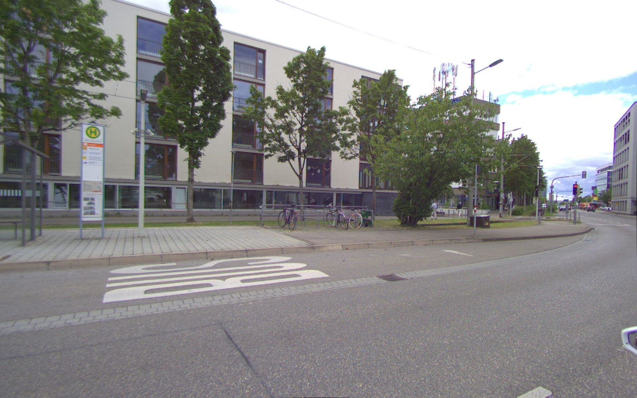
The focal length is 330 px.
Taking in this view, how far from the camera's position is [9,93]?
540 inches

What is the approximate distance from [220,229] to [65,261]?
5.35m

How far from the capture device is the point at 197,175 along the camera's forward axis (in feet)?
78.7

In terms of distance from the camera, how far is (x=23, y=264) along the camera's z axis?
6.21 m

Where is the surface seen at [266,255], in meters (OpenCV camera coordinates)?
(-1.37, 1.32, 8.26)

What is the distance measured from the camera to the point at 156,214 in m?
21.1

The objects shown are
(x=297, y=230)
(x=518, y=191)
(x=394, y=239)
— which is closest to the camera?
(x=394, y=239)

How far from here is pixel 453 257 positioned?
907 centimetres

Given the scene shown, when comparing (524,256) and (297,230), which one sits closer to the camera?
(524,256)

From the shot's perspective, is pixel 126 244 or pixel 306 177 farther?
pixel 306 177

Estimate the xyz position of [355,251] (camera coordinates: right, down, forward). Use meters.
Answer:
(1.00, 1.38, 9.36)

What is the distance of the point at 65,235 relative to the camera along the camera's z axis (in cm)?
903

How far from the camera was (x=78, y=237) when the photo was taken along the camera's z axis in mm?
8854

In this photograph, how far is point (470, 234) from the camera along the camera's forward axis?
13452mm

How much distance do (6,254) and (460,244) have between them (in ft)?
40.0

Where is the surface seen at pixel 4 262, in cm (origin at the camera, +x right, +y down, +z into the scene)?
(-593, 110, 611)

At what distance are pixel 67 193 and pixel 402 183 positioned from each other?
23.7 meters

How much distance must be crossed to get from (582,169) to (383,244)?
5352cm

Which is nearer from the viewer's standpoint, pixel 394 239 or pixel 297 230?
pixel 394 239

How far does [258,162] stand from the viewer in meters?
28.5

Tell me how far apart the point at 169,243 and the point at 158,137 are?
1696 centimetres

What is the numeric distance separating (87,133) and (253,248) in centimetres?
563

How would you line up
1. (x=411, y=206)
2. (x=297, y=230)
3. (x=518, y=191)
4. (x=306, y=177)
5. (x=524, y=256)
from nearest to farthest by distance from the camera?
(x=524, y=256) → (x=297, y=230) → (x=411, y=206) → (x=306, y=177) → (x=518, y=191)
